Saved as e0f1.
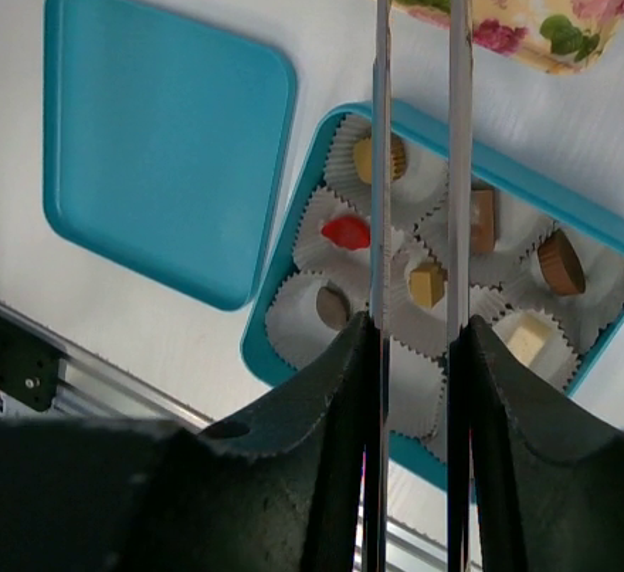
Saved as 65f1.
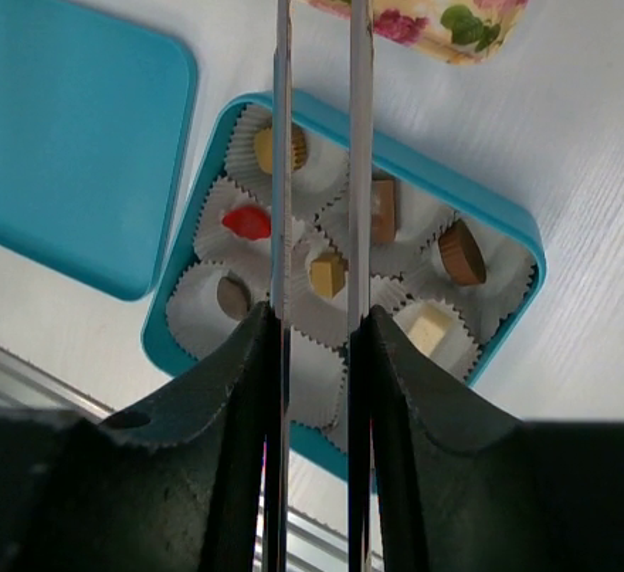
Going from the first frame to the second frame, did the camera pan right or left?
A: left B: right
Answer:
B
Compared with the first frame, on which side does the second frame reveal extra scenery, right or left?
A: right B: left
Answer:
A
